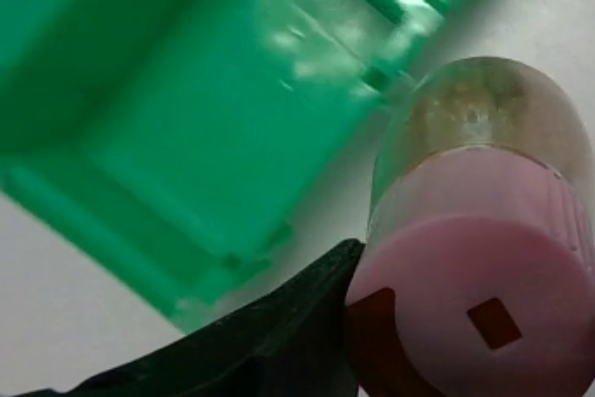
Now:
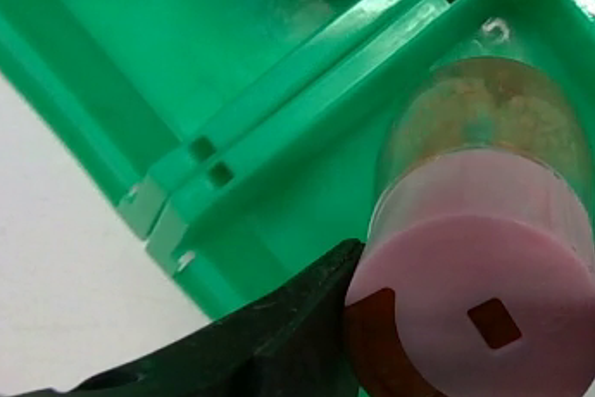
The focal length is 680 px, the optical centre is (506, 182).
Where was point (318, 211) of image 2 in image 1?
[136, 126]
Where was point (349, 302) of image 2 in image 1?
on the gripper
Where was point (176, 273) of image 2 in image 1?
[2, 185]
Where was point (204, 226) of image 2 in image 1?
[1, 130]
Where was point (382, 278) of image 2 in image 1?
moved
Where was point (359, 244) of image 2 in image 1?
on the gripper
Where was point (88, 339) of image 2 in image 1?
out of view
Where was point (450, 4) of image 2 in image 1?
out of view
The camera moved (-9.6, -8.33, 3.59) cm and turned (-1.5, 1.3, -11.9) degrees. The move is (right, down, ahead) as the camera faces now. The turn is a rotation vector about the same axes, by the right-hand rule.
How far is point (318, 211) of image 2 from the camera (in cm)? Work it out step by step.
In image 1: (136, 126)
Lens distortion: small
With the camera's turn undone = (136, 126) rotated by (1.5, -1.3, 11.9) degrees = (136, 29)
Shift in x = 136 − 318 = -182 px
Pixels from centre = 136 − 506 = -370 px
Depth = (focal length × move right − pixels from centre × move ahead) ÷ shift = (680 × (-9.6) − (-370) × 3.59) ÷ (-182) = (-6528 − (-1328.3)) ÷ (-182) = -5199.7 ÷ (-182) = 28.6 cm
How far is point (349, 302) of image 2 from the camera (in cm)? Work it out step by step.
In image 1: it moves with the camera, so can't triangulate
Depth ≈ 11.9 cm
